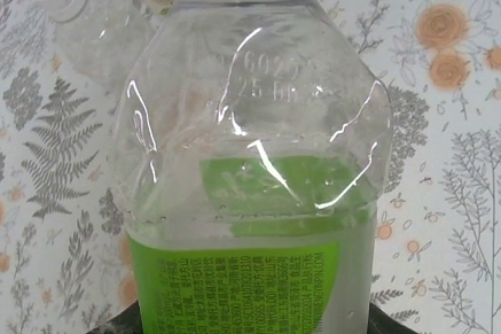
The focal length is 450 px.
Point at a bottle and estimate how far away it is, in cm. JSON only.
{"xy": [250, 156], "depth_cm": 7.7}
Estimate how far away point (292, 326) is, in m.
0.09
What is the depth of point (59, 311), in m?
0.44
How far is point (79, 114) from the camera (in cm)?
47.3
